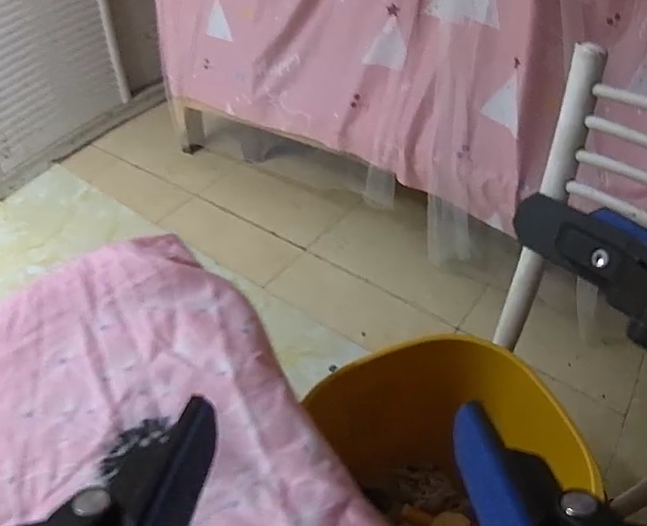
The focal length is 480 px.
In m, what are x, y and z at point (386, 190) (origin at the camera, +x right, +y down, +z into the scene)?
(0.174, -0.205, 1.330)

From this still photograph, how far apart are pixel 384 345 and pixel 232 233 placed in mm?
618

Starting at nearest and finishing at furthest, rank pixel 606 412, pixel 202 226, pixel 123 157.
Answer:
pixel 606 412, pixel 202 226, pixel 123 157

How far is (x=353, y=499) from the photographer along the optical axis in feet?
0.633

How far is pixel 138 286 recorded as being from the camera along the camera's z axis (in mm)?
281

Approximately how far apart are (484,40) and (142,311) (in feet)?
3.337

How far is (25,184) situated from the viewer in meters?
1.815

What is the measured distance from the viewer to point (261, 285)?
133.1 cm

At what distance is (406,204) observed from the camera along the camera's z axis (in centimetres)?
156.4

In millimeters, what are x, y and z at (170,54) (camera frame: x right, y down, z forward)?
(-552, -762, 1563)

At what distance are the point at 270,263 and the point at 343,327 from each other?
0.314m

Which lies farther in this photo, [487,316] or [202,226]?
[202,226]

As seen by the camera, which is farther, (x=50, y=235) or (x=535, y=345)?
(x=50, y=235)

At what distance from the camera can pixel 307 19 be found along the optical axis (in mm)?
1227

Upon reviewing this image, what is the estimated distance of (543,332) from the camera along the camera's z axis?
1.152m

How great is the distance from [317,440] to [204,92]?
1.583 metres

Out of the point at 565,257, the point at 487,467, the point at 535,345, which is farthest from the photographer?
the point at 535,345

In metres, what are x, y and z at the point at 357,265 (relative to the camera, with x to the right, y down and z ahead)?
(0.097, 0.007, 1.373)

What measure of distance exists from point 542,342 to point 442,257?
36.5 centimetres

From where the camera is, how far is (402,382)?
1.315ft

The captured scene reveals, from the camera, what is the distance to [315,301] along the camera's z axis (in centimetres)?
128.1

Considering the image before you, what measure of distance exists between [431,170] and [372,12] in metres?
0.446

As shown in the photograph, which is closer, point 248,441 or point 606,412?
point 248,441
